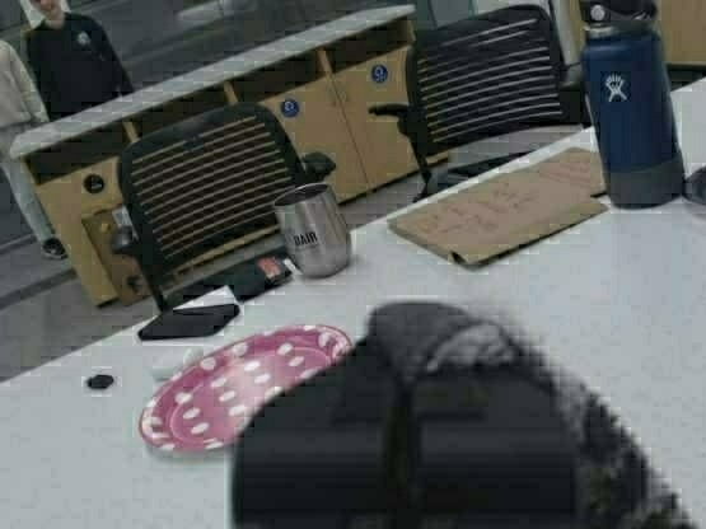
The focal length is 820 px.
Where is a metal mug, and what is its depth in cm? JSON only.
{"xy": [313, 229], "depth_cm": 94.9}
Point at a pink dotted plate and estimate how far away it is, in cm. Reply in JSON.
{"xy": [234, 383], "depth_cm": 79.5}
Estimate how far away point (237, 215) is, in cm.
184.5
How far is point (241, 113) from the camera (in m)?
1.813
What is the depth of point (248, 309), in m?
0.954
